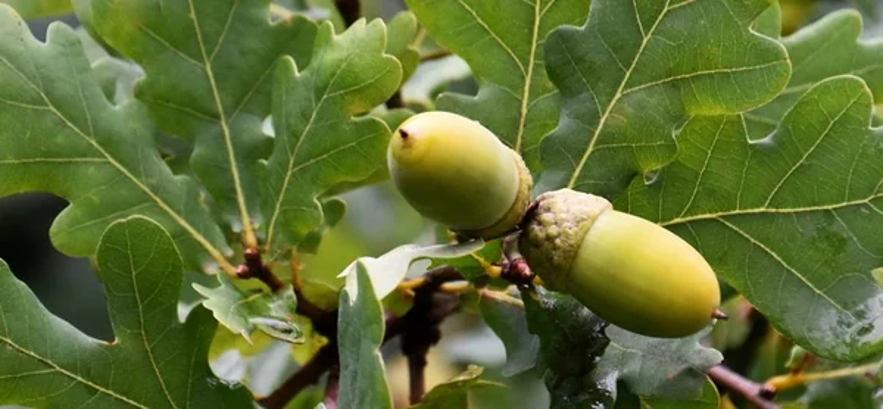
What distance is the acorn at x=620, y=265 from the camera at? Roughly is fine. Say it as you would aloud. Answer: ten inches
Which sits in front relative to the camera, the light green leaf at x=327, y=127 or the acorn cap at x=558, y=233? Answer: the acorn cap
Determine whether point x=433, y=206 or point x=481, y=56 is closer to the camera. Answer: point x=433, y=206
Measure the straight-line distance from the light green leaf at x=327, y=127 to the acorn cap at x=558, y=233. Roughly is fine. Say it as you would aloud. Answer: two inches
Estimate how far point x=433, y=206 lies from the acorn at x=620, y=265 in the physical scene. Roughly is fine. Say it as you would aloud. Answer: one inch
